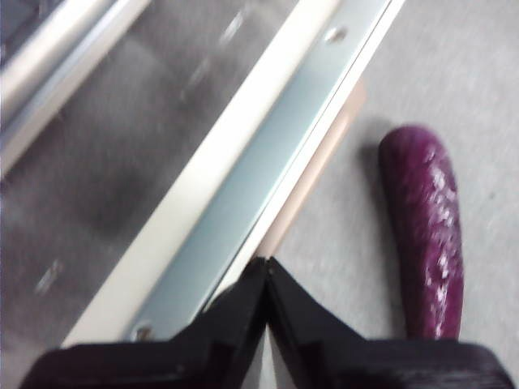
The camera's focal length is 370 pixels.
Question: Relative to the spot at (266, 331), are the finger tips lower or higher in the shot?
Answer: In the shot, the finger tips appear higher than the spot at (266, 331).

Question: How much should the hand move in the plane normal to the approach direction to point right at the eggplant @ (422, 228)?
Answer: Move the gripper 9.3 cm right and 2.5 cm down.

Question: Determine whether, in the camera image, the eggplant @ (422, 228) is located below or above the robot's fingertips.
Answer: The eggplant @ (422, 228) appears above the robot's fingertips in the camera image.

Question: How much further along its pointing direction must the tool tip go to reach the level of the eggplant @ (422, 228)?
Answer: Close to 9.6 cm.

